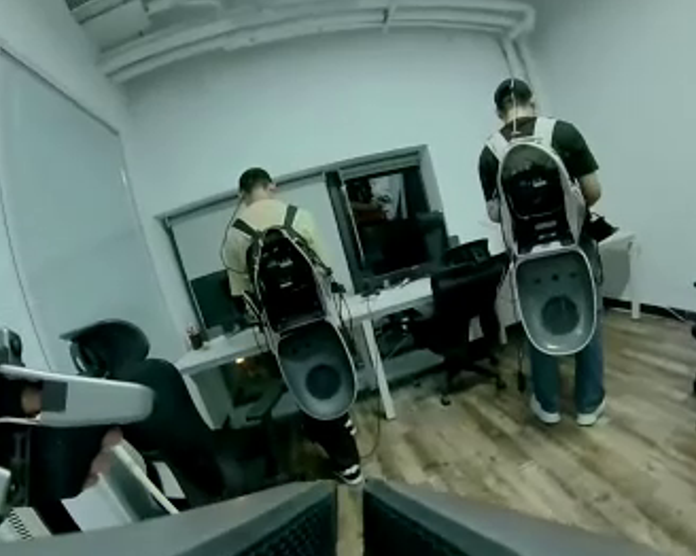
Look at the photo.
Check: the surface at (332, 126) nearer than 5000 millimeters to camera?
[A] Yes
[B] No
A
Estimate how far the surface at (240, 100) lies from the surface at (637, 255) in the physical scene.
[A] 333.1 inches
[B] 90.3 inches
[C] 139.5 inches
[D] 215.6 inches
C
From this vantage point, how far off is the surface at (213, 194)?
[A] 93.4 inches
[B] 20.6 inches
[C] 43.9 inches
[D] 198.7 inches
A
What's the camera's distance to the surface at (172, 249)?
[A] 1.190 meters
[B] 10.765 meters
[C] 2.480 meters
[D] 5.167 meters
C
